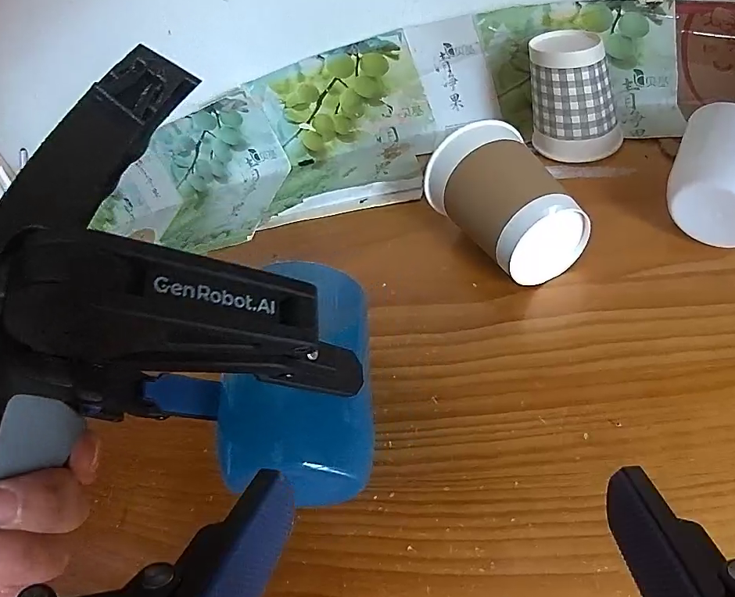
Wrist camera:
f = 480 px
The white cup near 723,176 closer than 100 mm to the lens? No
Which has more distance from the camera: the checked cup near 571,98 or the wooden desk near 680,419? The checked cup
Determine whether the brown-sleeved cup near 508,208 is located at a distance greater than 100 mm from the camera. Yes
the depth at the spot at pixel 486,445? 207 mm
